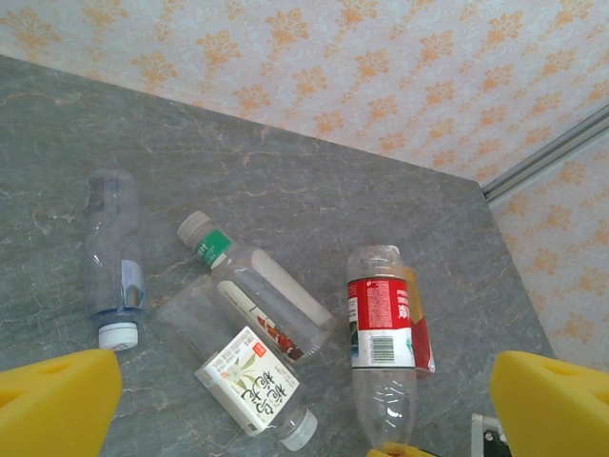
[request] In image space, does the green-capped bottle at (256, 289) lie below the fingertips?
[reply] no
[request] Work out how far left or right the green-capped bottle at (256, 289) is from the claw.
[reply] left: 51 millimetres
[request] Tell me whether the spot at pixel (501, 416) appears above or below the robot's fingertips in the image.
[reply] below
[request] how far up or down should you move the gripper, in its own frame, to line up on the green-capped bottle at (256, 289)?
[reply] down: 159 millimetres
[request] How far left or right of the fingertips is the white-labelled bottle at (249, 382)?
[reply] left: 52 millimetres
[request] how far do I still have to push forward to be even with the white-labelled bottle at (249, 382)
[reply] 186 millimetres
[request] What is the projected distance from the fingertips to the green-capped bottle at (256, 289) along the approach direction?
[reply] 261 millimetres
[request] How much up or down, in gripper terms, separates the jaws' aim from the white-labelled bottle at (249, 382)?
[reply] down: 213 millimetres
